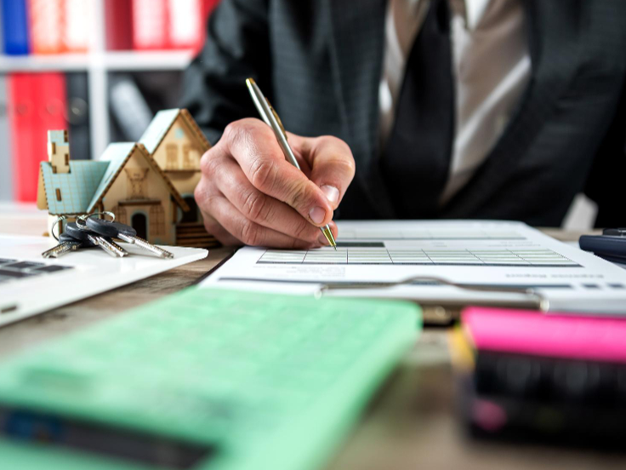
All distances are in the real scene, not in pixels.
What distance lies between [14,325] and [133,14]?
1.52 metres

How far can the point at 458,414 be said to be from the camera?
23 centimetres

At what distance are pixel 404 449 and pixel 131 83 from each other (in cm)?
169

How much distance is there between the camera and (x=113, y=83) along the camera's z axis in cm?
170

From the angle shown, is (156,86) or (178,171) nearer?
(178,171)

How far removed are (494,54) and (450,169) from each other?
25cm

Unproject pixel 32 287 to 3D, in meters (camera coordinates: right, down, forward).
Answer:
(-0.17, 0.03, 0.34)

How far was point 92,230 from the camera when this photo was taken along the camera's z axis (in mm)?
489

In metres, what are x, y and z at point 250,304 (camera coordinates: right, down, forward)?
(-0.03, 0.04, 0.32)

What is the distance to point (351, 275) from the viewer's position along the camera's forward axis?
0.43m

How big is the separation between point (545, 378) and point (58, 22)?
178cm

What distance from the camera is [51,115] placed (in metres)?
1.69

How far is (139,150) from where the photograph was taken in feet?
1.97

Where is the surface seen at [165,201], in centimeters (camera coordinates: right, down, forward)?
(-16, -4, 62)

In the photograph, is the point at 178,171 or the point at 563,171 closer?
the point at 178,171

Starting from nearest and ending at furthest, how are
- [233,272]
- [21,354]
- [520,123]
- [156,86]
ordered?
1. [21,354]
2. [233,272]
3. [520,123]
4. [156,86]

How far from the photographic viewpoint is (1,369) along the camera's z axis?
20 centimetres

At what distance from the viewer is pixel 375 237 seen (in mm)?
665

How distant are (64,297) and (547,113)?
2.91 feet

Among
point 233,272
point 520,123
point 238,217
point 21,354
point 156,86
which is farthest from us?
point 156,86

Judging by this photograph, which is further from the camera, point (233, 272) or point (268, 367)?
point (233, 272)

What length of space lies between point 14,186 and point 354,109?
1237 mm

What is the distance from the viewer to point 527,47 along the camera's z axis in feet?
3.51
